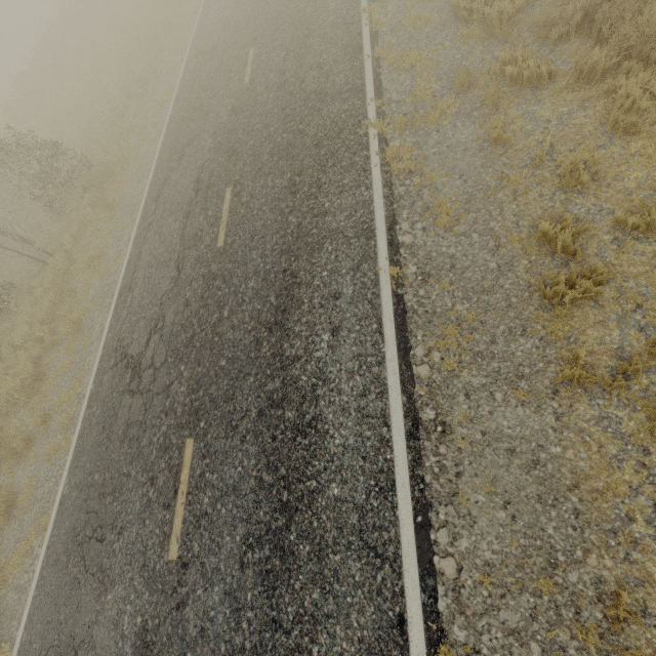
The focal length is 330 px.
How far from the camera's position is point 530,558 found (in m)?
3.53

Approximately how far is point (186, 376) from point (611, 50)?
909 cm

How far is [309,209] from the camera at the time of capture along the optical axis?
6617mm

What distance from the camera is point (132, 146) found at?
487 inches

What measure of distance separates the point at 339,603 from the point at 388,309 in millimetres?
3886

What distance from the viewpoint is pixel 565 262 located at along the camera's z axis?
4.44m

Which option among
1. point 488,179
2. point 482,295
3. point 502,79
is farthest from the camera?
point 502,79

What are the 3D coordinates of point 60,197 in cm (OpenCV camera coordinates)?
(-1026, -502, 1261)

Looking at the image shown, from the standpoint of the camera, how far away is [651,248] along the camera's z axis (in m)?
4.09

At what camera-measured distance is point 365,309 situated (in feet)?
17.4

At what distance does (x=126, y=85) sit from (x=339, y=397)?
16841mm

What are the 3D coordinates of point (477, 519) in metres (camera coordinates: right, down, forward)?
(1.75, 2.24, 3.84)

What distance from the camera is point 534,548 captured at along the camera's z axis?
3.54 m

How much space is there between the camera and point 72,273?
10.8m

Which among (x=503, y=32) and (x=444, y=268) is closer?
(x=444, y=268)

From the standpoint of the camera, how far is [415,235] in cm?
559

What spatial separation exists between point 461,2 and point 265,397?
8515mm

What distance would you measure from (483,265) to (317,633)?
208 inches

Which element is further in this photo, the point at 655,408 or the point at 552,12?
the point at 552,12

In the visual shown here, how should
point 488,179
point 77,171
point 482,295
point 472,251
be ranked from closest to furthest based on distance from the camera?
point 482,295 → point 472,251 → point 488,179 → point 77,171

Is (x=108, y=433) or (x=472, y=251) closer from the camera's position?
(x=472, y=251)

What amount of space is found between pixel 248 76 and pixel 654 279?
10953 mm
